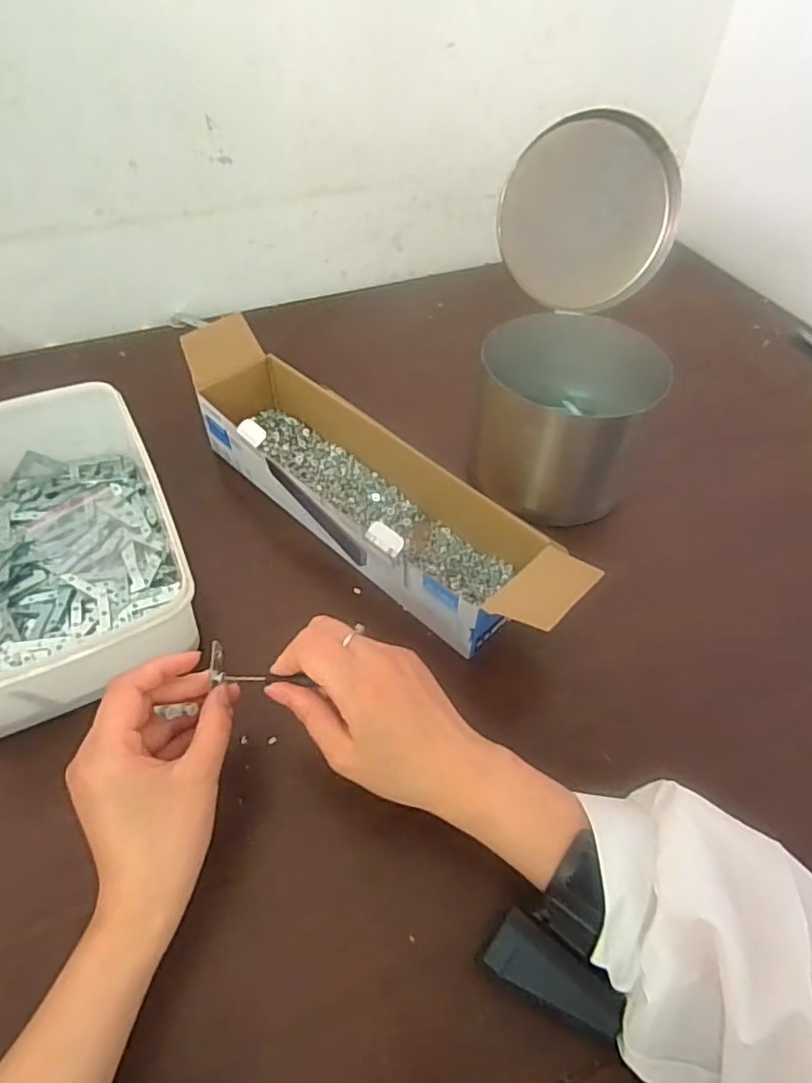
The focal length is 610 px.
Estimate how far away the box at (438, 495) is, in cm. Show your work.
Opposite edges: (181, 338), (569, 612)
True span ≈ 38.8 cm
Span in pixels = √((569 - 181)² + (612 - 338)²) = 475 px
Distance = focal length × true span / span in pixels = 610 × 38.8 / 475 = 49.8 cm
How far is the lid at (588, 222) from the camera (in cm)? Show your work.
Opposite edges: (592, 109), (592, 313)
True span ≈ 17.7 cm
Span in pixels = 313 - 109 = 204 px
Distance = focal length × true span / span in pixels = 610 × 17.7 / 204 = 52.9 cm
